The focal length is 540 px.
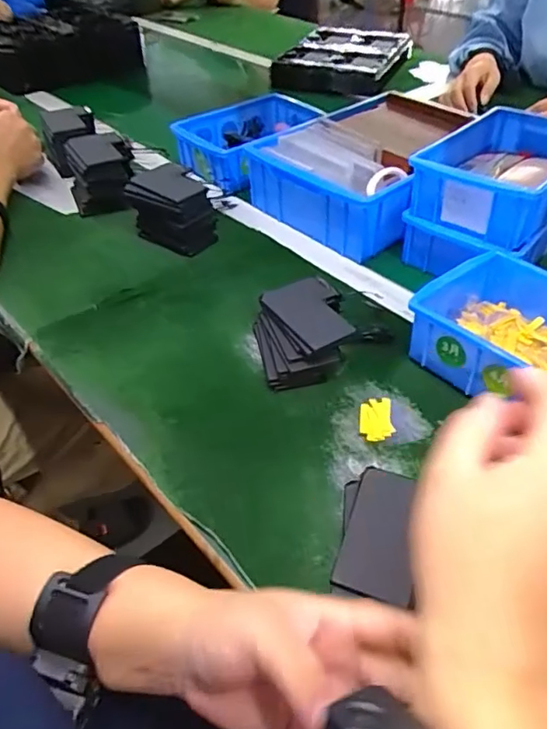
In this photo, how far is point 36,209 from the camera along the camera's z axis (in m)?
0.743

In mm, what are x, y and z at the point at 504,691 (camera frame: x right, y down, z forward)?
(77, 109, 182)

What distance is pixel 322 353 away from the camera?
0.457 metres

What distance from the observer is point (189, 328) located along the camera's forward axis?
1.803 ft

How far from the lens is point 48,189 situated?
0.778 meters

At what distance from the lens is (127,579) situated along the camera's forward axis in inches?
11.84

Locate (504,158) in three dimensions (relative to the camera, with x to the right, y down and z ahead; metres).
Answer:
(0.255, -0.227, 0.601)

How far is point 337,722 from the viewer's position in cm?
16.1

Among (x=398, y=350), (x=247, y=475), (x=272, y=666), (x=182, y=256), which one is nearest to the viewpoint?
(x=272, y=666)

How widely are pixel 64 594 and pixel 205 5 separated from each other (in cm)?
182.5

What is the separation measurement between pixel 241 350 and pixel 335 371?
0.307 feet

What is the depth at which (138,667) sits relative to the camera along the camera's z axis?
28.4 centimetres

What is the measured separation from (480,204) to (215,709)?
0.471m

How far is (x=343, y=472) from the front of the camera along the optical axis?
41.7cm

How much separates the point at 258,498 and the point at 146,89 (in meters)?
1.006

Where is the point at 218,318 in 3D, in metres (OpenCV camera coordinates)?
(-0.056, -0.047, 0.555)

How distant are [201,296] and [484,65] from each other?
733mm

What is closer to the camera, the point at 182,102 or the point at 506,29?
the point at 506,29

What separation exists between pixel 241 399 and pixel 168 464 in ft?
0.284

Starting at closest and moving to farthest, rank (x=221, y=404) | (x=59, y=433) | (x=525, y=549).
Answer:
(x=525, y=549) < (x=221, y=404) < (x=59, y=433)

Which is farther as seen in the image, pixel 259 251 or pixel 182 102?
pixel 182 102

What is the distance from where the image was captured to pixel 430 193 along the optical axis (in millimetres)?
547

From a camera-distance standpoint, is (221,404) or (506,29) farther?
(506,29)
